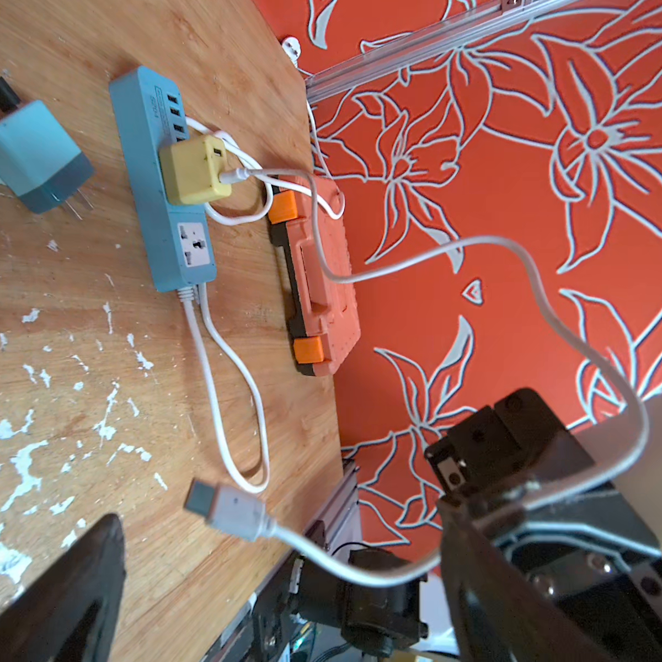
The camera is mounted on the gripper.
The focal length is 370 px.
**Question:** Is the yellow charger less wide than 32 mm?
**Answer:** no

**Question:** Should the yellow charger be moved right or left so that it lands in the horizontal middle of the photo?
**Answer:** right

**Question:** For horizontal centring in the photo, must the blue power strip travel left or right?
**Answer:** right

